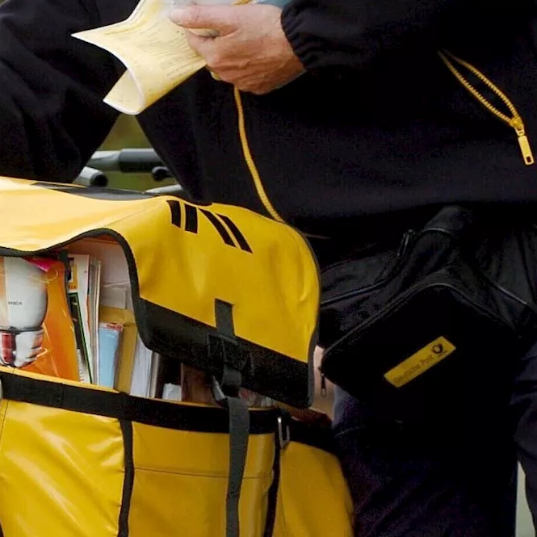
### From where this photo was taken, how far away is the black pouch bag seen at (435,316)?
about 172cm

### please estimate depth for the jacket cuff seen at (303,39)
about 171cm

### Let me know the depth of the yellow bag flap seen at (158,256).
about 161cm

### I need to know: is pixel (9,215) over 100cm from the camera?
yes

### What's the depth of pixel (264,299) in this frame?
about 171cm

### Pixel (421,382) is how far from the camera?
about 179cm

